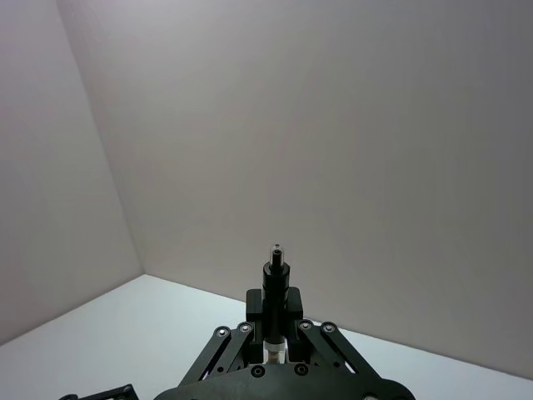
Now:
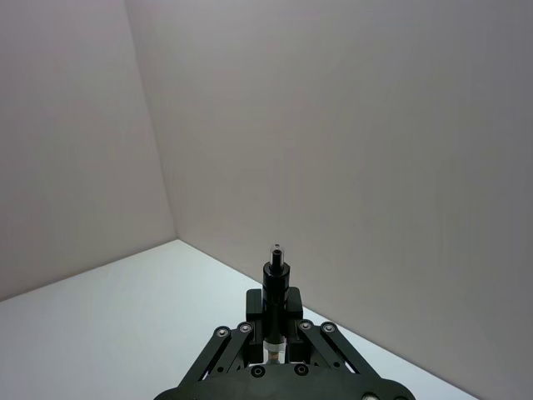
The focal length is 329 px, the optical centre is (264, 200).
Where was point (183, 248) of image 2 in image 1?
[153, 281]
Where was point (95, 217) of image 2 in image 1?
[61, 262]
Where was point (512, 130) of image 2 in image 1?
[403, 151]
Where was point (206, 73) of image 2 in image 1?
[166, 121]
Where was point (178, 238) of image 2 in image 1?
[145, 273]
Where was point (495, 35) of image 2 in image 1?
[382, 91]
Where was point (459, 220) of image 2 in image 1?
[382, 217]
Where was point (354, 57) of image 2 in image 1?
[292, 105]
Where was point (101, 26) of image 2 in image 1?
[56, 83]
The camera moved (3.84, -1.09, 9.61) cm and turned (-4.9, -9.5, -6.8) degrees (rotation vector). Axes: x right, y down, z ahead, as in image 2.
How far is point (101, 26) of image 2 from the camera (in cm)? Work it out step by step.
In image 1: (56, 83)
Lens distortion: small
Without the rotation = (56, 83) rotated by (4.9, 9.5, 6.8) degrees = (135, 42)
Shift in x = 135 - 101 = 34 px
Pixels from centre = 135 - 264 = -129 px
Depth = (focal length × move right - pixels from centre × move ahead) / shift = (329 × 3.84 - (-129) × 9.61) / 34 = (1263.36 - (-1239.69)) / 34 = 2503.05 / 34 = 73.6 cm
